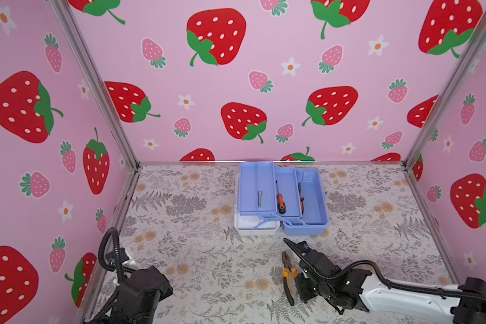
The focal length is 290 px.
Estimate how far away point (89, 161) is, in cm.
96.2
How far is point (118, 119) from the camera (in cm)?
109.5
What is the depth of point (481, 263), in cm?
88.4
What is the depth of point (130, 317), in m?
0.481
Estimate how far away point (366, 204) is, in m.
1.111
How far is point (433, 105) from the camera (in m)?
1.067
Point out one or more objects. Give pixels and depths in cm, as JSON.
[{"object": "orange handled pliers", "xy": [302, 199], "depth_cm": 110.8}, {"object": "orange screwdriver long", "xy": [281, 202], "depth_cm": 99.9}]
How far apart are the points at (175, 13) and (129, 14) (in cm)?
13.3
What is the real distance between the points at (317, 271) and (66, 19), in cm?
95.0
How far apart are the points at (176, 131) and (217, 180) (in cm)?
25.4
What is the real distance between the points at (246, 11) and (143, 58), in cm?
35.9
